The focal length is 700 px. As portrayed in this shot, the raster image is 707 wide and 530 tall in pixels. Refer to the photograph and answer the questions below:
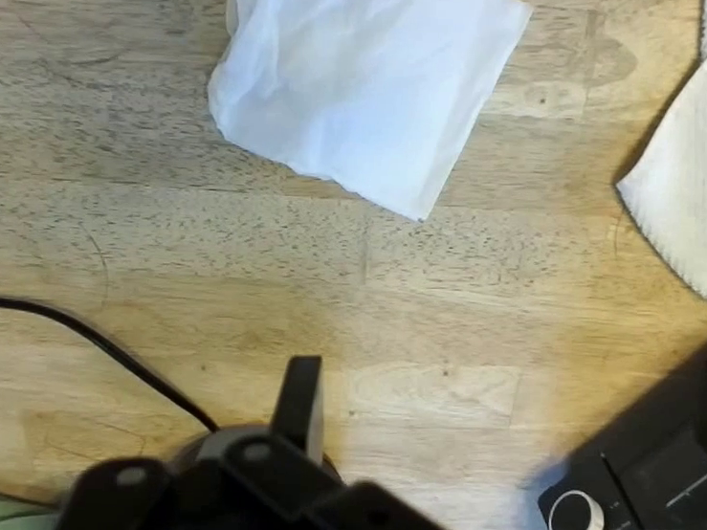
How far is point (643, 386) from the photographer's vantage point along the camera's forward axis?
0.539m

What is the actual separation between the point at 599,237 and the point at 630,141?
0.069 m

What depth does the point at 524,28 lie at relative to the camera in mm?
411

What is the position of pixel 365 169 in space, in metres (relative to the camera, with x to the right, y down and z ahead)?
(0.008, -0.061, 0.451)

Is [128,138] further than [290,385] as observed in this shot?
Yes

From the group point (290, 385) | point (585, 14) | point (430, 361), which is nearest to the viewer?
point (290, 385)

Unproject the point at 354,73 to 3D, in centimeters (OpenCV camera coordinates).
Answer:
(0.1, -11.4, 42.3)

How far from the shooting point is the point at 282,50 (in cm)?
41.7

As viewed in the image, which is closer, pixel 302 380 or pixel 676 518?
pixel 302 380

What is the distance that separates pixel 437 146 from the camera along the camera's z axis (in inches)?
17.48

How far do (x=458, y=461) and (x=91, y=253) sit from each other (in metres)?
0.330

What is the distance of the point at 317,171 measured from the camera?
17.83 inches

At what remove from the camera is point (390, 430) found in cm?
56.1

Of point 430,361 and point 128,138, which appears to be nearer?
point 128,138

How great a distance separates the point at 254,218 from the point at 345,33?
13.4cm

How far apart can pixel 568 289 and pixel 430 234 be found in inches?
4.35

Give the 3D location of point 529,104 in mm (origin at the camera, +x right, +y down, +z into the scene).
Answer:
(109, -99, 432)

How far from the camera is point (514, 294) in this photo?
19.56 inches

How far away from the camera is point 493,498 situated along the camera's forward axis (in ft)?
1.969

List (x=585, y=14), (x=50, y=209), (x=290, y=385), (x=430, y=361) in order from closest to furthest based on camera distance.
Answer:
1. (x=290, y=385)
2. (x=585, y=14)
3. (x=50, y=209)
4. (x=430, y=361)

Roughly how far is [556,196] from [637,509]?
0.230 m

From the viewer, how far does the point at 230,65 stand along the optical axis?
1.385ft

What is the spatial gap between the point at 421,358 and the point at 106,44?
11.72 inches
